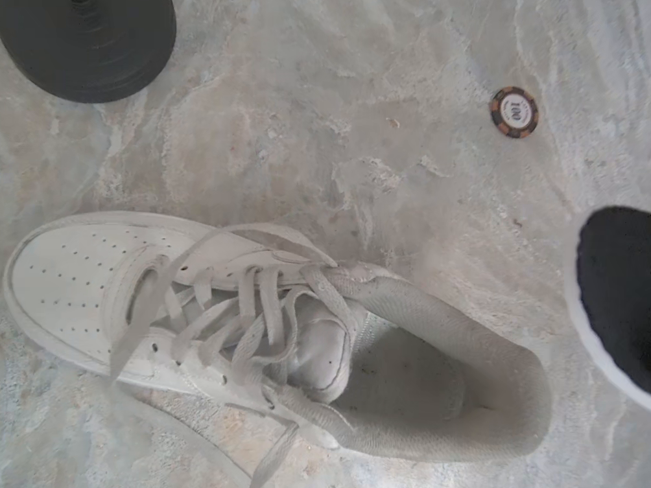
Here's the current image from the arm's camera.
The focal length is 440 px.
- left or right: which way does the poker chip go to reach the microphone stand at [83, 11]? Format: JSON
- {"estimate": "left"}
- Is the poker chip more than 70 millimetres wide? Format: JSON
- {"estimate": false}
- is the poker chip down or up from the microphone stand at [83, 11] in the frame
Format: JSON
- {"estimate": "down"}
